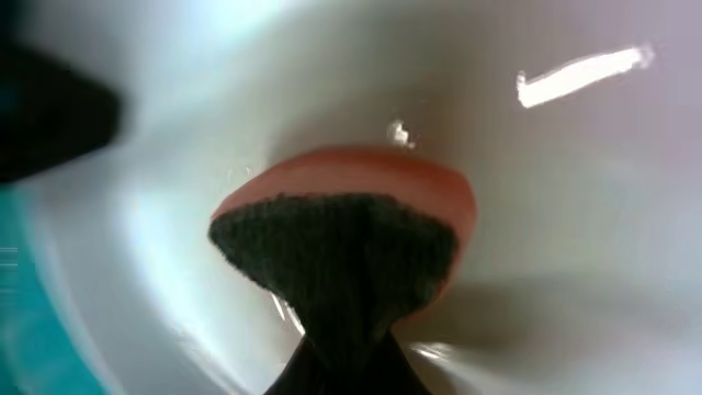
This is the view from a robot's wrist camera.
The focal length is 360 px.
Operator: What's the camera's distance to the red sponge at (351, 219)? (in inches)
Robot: 2.6
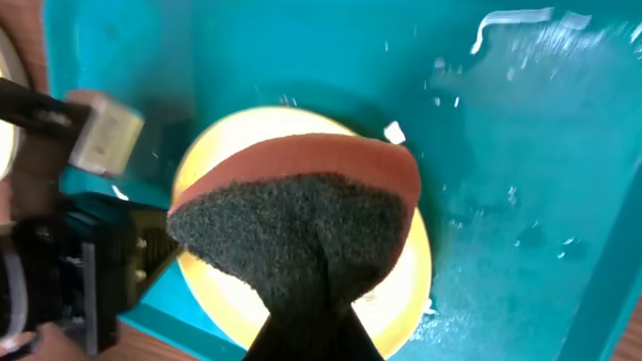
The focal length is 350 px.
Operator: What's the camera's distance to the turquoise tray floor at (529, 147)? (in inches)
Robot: 7.2
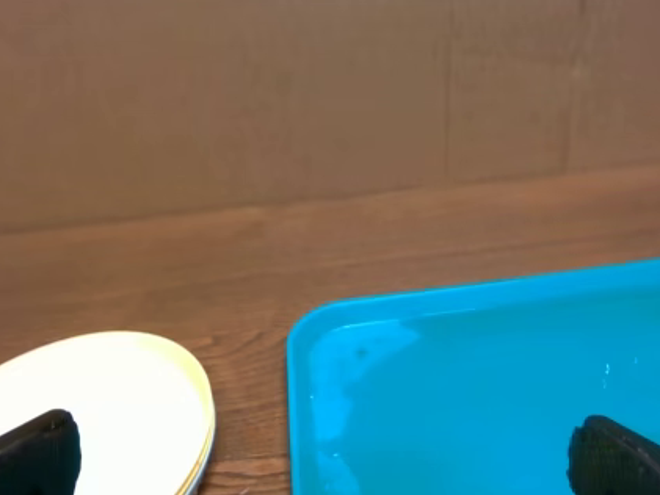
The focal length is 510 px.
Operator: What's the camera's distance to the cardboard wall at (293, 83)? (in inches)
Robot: 22.5
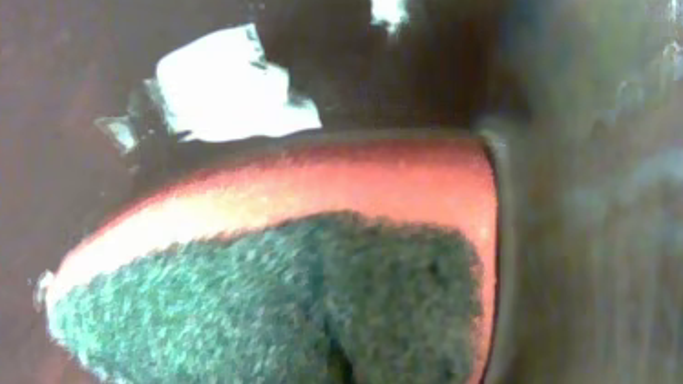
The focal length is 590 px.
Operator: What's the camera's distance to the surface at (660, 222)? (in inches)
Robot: 3.2
